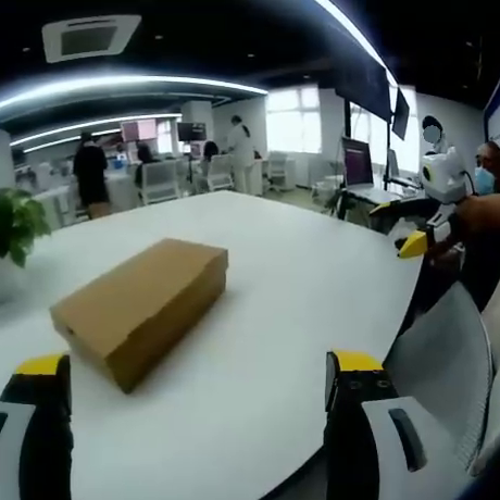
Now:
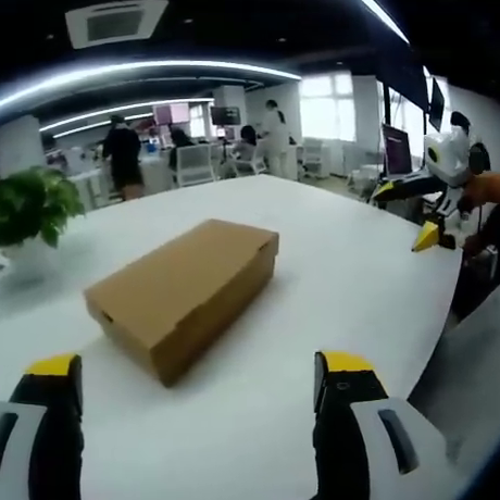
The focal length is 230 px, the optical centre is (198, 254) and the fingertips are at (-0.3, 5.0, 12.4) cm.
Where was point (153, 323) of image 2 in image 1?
[108, 334]
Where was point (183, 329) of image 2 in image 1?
[134, 340]
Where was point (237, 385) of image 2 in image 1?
[191, 390]
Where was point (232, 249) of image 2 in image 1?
[181, 266]
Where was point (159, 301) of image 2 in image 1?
[114, 315]
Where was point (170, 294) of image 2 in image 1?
[123, 308]
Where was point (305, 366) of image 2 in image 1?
[258, 371]
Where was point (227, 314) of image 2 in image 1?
[181, 325]
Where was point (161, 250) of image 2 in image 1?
[117, 269]
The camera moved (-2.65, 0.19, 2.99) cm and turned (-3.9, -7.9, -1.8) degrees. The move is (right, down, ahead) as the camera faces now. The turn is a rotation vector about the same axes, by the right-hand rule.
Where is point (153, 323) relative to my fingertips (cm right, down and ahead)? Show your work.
Match in image 1: (108, 334)
Lens distortion: too large to triangulate
Depth ≈ 23.6 cm
Right of the camera ≈ -4.9 cm
Down from the camera ≈ 7.3 cm
Offset = (right, down, depth) - fingertips = (-4.9, 7.3, 23.6) - (-0.3, 5.0, 12.4) = (-4.6, 2.3, 11.2) cm
Would closing now pinch that exact spot? no
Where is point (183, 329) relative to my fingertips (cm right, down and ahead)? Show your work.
Match in image 1: (134, 340)
Lens distortion: too large to triangulate
Depth ≈ 23.9 cm
Right of the camera ≈ -1.7 cm
Down from the camera ≈ 8.1 cm
Offset = (right, down, depth) - fingertips = (-1.7, 8.1, 23.9) - (-0.3, 5.0, 12.4) = (-1.4, 3.1, 11.5) cm
Would closing now pinch that exact spot? no
